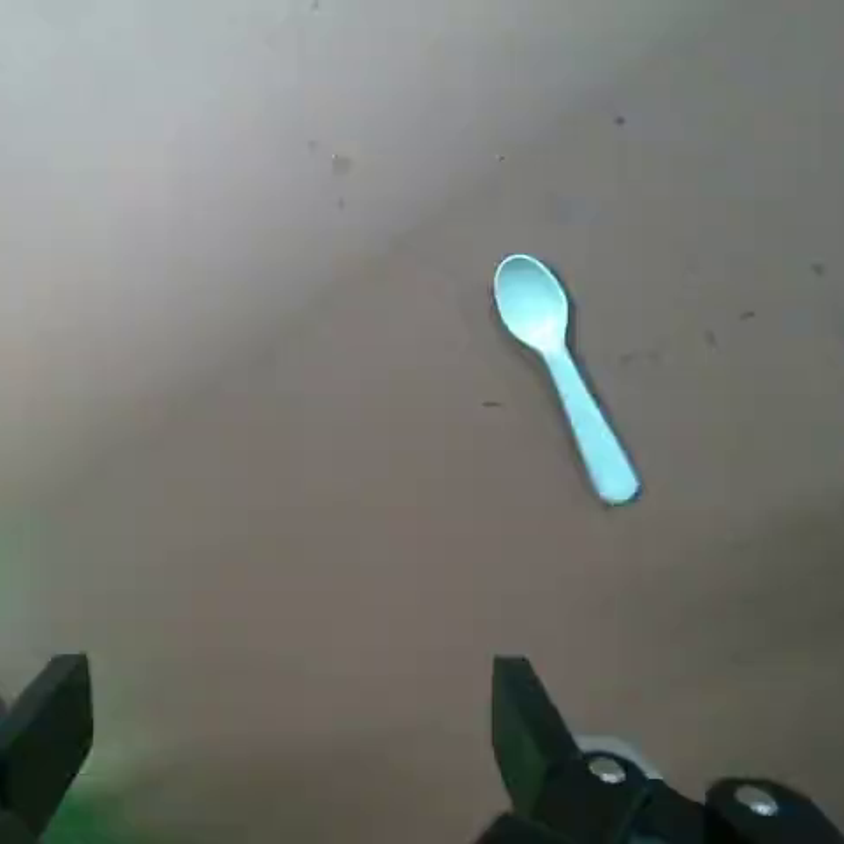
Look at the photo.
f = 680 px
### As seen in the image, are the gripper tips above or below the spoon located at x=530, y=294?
below

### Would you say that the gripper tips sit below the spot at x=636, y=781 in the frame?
no

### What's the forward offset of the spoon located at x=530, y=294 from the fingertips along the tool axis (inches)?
~8.4 inches

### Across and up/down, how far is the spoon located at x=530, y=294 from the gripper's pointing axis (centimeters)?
11.0 centimeters to the right and 9.9 centimeters up

